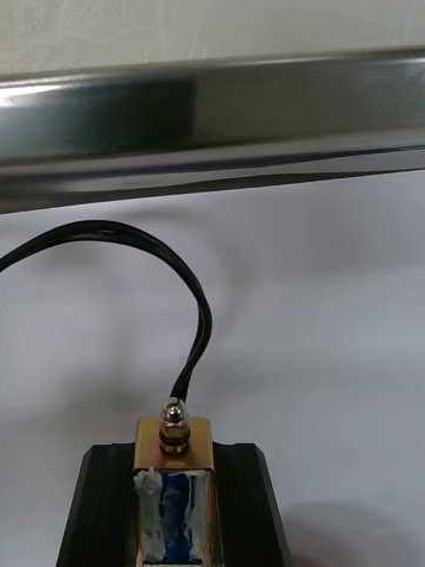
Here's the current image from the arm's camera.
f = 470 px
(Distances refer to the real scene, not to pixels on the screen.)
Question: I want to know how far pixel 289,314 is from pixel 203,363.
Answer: ~0.9 inches

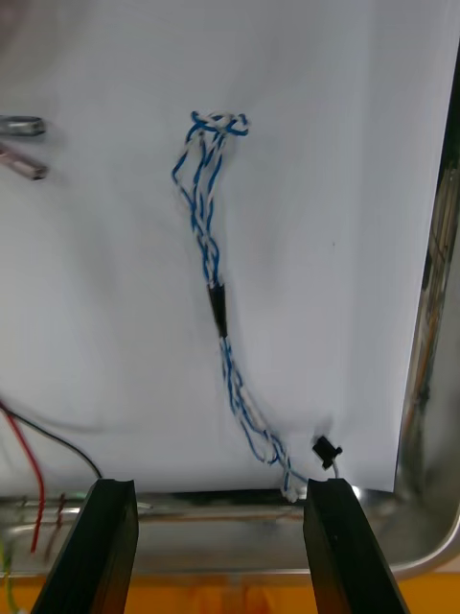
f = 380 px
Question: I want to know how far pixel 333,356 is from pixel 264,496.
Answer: ~3.1 inches

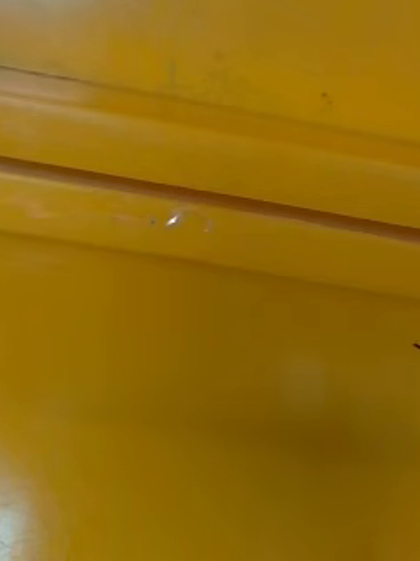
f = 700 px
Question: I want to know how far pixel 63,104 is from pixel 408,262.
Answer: ~3.9 inches

